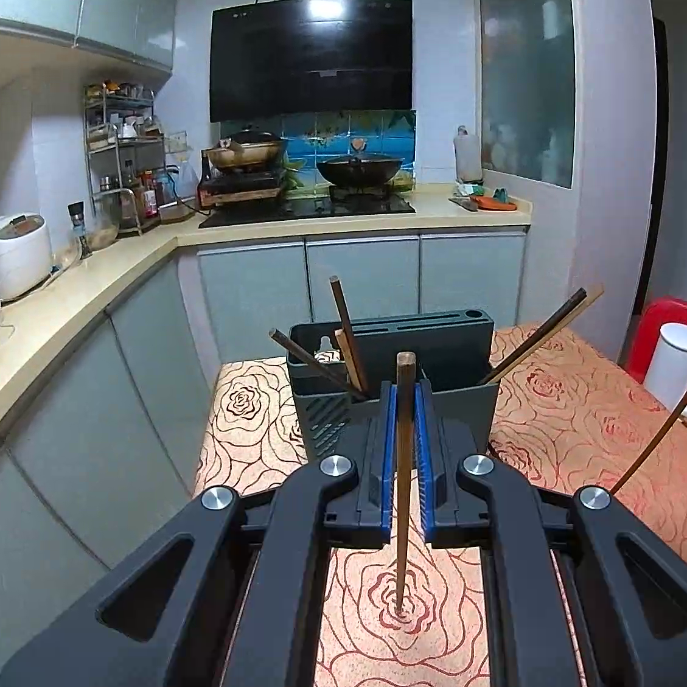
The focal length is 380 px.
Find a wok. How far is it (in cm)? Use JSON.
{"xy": [361, 171], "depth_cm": 121.7}
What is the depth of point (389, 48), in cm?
127.9
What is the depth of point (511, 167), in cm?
134.2
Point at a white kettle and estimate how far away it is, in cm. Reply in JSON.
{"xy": [682, 352], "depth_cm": 65.6}
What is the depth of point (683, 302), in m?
0.83
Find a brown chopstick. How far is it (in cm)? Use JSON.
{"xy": [277, 335], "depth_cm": 26.6}
